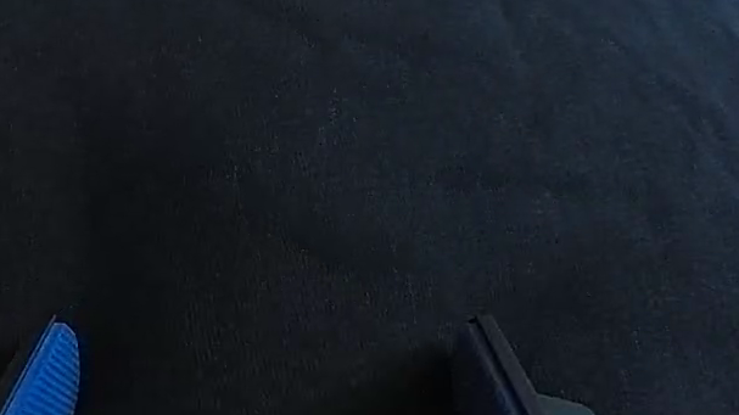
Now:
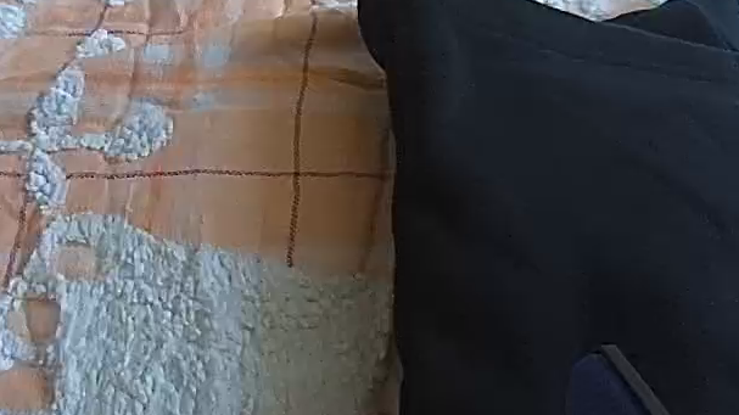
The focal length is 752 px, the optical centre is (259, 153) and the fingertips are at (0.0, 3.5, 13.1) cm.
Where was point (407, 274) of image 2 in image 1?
out of view
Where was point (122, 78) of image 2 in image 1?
out of view
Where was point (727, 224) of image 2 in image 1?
[332, 28]
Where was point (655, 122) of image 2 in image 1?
out of view
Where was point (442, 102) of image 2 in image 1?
out of view
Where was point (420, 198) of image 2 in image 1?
out of view
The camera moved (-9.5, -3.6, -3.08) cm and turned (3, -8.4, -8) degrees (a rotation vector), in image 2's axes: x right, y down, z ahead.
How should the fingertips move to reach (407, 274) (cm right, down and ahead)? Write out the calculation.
In image 1: out of view, so can't triangulate
Depth by eye ≈ 18.5 cm
Right of the camera = (x − centre x) × depth / focal length = (407 − 259) × 18.5 / 752 = 3.6 cm
Down from the camera = (y − centre y) × depth / focal length = (274 − 153) × 18.5 / 752 = 3.0 cm
From the fingertips = (right, down, depth) − fingertips = (3.6, 3.0, 18.5) − (0.0, 3.5, 13.1) = (3.6, -0.5, 5.4) cm
Between the fingers? no
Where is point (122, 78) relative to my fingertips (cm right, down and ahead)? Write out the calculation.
In image 1: out of view, so can't triangulate
Depth by eye ≈ 24.1 cm
Right of the camera = (x − centre x) × depth / focal length = (122 − 259) × 24.1 / 752 = -4.4 cm
Down from the camera = (y − centre y) × depth / focal length = (78 − 153) × 24.1 / 752 = -2.4 cm
From the fingertips = (right, down, depth) − fingertips = (-4.4, -2.4, 24.1) − (0.0, 3.5, 13.1) = (-4.4, -5.9, 11.0) cm
Between the fingers? no
